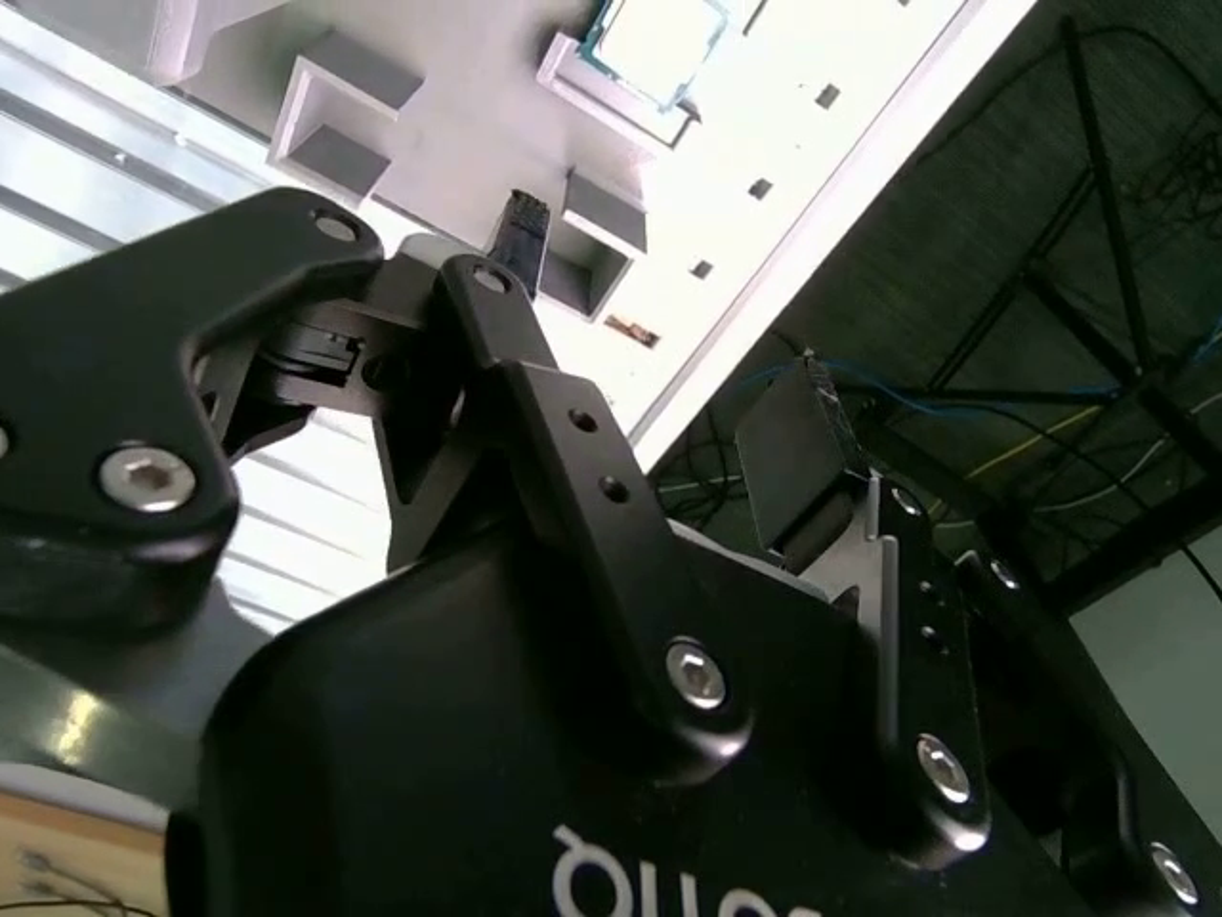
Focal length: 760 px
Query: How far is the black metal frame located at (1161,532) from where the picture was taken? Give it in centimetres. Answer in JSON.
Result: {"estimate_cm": 111.0}
